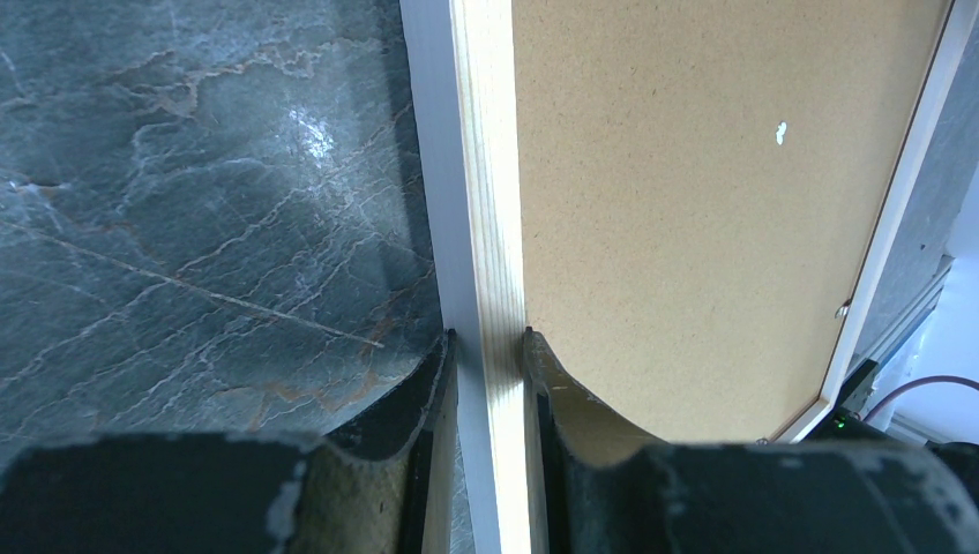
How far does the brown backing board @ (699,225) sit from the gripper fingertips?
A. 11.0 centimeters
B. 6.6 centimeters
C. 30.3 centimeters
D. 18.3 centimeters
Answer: A
